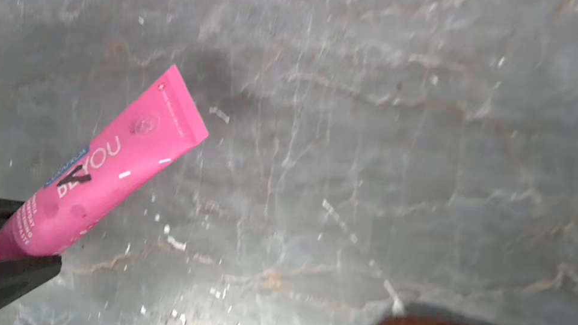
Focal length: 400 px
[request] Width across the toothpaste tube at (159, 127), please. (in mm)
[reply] Approximately 30 millimeters.
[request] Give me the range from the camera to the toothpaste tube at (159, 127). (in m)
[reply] Close to 0.192 meters.
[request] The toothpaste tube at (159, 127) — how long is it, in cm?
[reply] About 11.9 centimeters.
